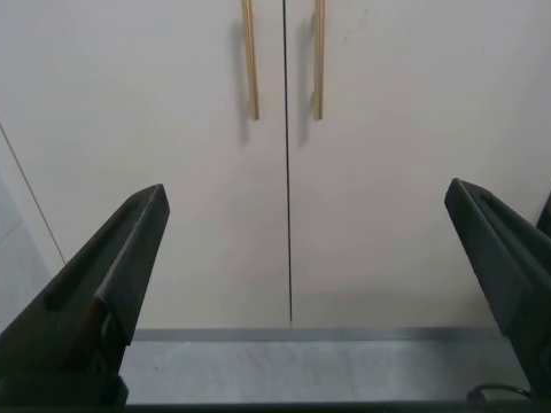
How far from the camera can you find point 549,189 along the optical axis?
521 mm

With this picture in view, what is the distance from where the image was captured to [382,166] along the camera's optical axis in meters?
0.508

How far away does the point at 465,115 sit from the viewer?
1.519ft

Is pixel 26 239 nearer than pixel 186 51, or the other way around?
pixel 186 51

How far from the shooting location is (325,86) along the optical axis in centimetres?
44.8

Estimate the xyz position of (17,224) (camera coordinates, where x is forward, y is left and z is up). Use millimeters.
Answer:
(564, 386, -27)

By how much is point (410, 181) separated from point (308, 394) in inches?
18.45

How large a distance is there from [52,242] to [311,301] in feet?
1.446

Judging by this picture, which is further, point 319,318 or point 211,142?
point 319,318

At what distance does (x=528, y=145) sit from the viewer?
19.01 inches

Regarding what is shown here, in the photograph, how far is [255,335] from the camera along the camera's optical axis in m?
0.791

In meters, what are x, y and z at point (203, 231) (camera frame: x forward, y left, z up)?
(0.580, 0.110, -0.038)

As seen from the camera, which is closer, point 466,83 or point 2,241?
point 466,83

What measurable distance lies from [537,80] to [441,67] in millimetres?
119

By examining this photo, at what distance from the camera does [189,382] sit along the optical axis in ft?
2.465

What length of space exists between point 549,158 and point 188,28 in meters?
0.489

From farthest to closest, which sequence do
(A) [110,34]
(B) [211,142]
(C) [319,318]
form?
(C) [319,318]
(B) [211,142]
(A) [110,34]

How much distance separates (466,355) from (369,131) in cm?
56.6

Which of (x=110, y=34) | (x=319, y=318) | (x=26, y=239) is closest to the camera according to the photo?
(x=110, y=34)

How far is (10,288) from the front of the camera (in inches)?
21.87

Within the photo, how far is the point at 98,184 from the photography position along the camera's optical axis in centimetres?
53.7

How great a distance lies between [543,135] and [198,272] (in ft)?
1.775

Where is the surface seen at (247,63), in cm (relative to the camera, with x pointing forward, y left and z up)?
(41.0, 3.0, 15.5)
